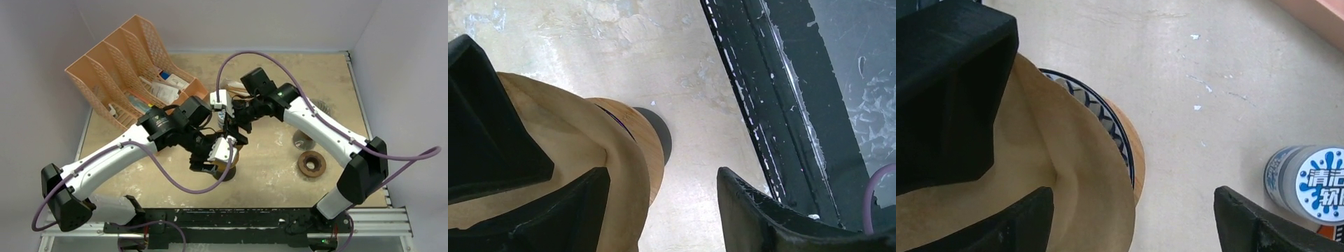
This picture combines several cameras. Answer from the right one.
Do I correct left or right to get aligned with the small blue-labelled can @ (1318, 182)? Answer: right
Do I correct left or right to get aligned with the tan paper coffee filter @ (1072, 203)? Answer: left
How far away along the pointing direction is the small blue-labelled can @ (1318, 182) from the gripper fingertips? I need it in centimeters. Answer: 6
